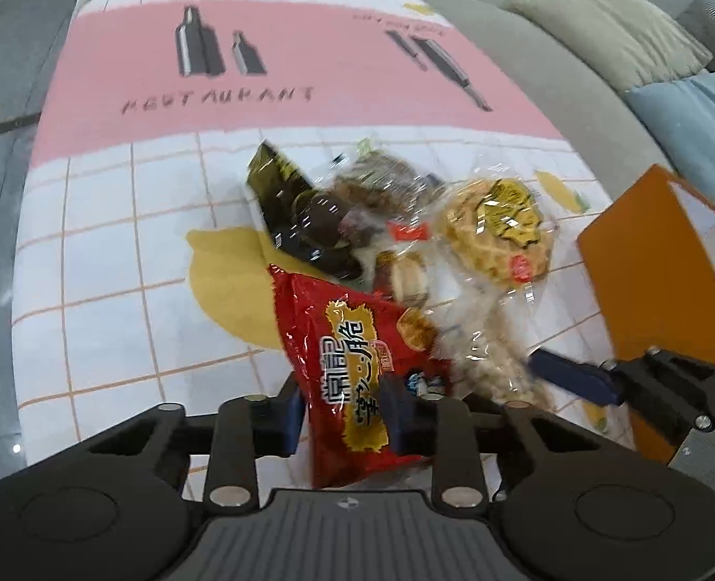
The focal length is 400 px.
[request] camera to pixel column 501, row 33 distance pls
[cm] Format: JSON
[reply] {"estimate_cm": 62.8}
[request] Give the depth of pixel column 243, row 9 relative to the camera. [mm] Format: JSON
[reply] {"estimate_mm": 373}
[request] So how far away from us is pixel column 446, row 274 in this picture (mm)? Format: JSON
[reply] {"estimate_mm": 258}
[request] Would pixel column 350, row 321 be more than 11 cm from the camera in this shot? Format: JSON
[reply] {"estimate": true}
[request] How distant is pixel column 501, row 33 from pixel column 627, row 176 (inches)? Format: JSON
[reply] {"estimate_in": 15.4}
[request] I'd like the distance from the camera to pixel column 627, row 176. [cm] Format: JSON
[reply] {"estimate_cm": 48.0}
